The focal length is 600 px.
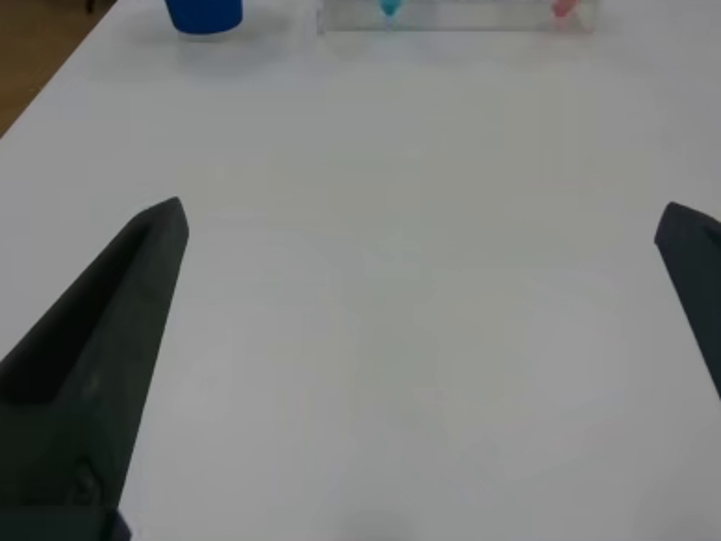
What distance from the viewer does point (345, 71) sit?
0.453 m

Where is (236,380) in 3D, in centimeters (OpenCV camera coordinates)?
(-5.3, 4.7, 26.0)

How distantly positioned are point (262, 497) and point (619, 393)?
0.496ft

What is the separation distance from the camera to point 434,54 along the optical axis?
47.2 cm

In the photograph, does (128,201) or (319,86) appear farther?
(319,86)

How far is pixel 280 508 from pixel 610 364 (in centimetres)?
15.2

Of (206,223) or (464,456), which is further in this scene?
(206,223)

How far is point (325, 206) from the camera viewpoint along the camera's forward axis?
1.117 ft

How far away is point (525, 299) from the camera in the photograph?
0.949ft

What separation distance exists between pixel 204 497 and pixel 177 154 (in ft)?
0.746

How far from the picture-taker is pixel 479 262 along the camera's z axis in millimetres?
307

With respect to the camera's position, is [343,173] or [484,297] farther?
[343,173]

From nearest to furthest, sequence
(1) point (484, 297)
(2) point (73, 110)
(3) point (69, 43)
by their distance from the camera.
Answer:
(1) point (484, 297) < (2) point (73, 110) < (3) point (69, 43)

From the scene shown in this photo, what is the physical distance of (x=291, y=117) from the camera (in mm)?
408

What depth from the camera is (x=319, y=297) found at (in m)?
0.292

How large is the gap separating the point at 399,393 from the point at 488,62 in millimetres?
311

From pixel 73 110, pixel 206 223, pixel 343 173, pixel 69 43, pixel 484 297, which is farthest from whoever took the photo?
pixel 69 43

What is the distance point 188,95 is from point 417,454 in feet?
1.030

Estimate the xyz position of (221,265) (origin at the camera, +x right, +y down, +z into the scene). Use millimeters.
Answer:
(-71, -3, 309)

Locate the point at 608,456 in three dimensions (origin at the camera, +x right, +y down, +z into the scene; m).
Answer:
(0.096, 0.072, 0.232)

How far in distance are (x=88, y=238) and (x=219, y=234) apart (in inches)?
2.78

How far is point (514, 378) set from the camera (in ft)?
0.846

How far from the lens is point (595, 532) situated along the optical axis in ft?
0.697
